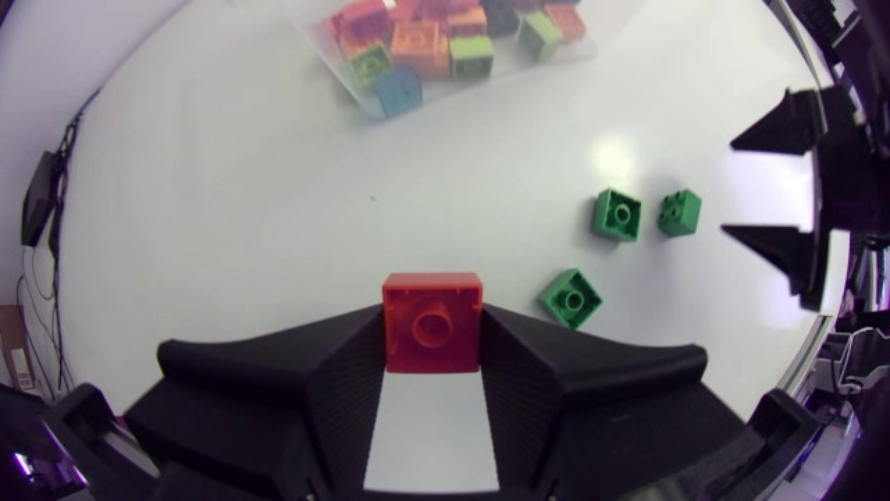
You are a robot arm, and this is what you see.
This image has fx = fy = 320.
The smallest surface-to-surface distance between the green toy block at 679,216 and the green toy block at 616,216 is 29 mm.
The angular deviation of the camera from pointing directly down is 4°.
